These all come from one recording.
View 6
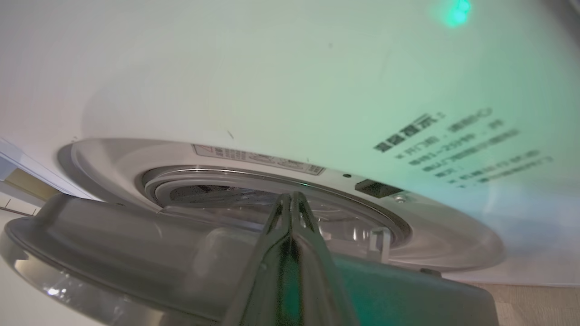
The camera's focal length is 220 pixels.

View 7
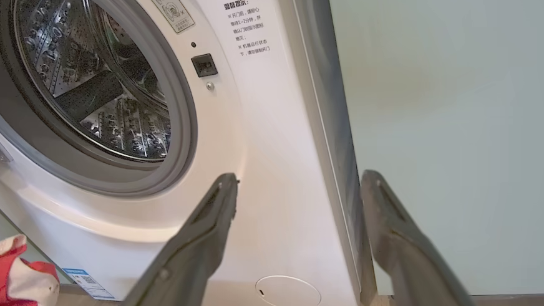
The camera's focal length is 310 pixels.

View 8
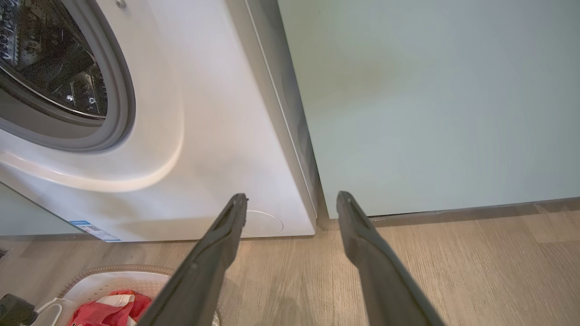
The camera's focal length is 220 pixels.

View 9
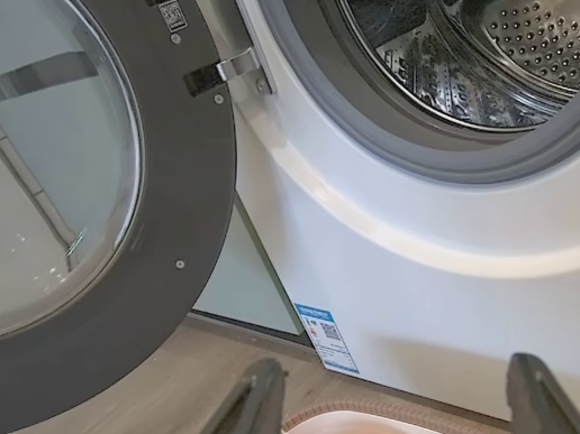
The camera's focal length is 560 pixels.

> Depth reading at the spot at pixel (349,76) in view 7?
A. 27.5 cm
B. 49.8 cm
A. 27.5 cm
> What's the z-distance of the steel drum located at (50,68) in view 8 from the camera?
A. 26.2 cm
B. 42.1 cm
B. 42.1 cm
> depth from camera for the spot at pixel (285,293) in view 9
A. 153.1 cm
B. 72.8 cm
B. 72.8 cm
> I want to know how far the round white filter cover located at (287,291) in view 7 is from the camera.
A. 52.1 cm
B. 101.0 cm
A. 52.1 cm
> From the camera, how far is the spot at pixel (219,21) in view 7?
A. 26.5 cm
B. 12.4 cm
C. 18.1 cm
A. 26.5 cm
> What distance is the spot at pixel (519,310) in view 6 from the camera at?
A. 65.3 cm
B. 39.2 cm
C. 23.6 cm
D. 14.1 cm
B. 39.2 cm
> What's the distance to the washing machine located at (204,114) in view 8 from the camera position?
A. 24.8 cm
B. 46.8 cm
A. 24.8 cm
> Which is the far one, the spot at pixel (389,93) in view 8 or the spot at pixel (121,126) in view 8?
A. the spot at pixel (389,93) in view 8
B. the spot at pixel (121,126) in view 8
B. the spot at pixel (121,126) in view 8
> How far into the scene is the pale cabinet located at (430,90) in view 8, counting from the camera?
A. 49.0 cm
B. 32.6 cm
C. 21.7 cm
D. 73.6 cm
C. 21.7 cm
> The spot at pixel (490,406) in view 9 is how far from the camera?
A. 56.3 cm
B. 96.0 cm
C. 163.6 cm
A. 56.3 cm
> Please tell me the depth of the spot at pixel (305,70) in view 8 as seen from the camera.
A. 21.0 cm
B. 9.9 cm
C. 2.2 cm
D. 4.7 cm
A. 21.0 cm
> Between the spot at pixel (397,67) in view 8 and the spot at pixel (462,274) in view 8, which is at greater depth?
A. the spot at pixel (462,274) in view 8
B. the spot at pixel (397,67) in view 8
A. the spot at pixel (462,274) in view 8
